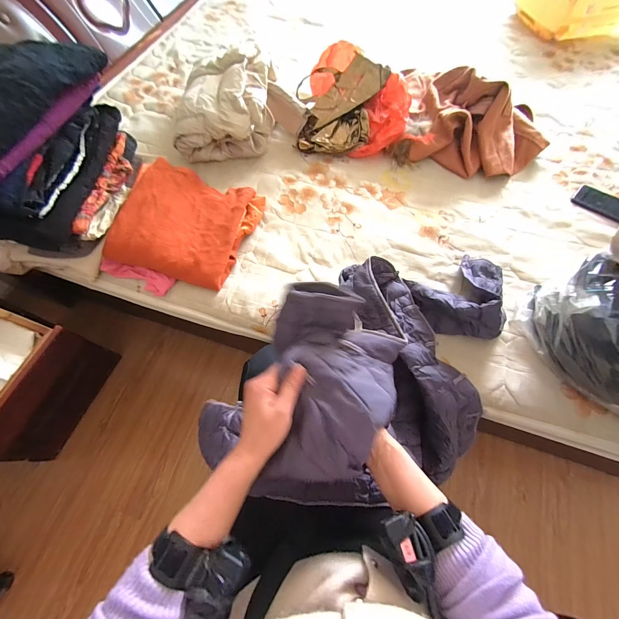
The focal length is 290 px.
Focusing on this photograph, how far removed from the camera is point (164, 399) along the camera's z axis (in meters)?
1.023

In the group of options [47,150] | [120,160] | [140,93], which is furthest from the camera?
[140,93]

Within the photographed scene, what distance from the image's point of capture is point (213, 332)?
1.075 metres

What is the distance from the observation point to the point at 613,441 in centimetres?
54.0

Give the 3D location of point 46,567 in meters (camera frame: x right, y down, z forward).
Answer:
(-0.759, 0.746, 0.832)

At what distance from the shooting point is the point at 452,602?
30.3cm

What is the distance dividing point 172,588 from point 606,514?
1192 mm

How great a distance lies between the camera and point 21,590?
2.662 feet

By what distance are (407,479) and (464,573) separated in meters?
0.097

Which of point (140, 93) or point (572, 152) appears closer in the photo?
point (572, 152)

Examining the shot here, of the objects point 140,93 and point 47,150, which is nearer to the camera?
point 47,150

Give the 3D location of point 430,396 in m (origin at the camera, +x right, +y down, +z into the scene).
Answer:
(0.218, 0.157, 0.519)

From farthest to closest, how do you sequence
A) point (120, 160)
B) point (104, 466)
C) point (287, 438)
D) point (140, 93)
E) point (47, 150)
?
point (140, 93), point (104, 466), point (120, 160), point (47, 150), point (287, 438)

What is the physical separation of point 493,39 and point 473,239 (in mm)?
1057

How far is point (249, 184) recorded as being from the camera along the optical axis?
83.5 centimetres

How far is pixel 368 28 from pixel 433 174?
0.984 metres

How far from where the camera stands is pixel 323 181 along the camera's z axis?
83.3 cm

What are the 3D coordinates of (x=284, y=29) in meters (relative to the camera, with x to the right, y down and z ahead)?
(-0.111, -1.246, 1.282)

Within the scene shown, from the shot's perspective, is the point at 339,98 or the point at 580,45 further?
the point at 580,45

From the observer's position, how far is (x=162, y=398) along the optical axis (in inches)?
40.38

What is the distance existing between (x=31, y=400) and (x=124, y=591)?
0.546 meters

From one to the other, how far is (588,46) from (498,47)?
30.5 centimetres

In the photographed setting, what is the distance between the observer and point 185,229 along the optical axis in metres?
0.683
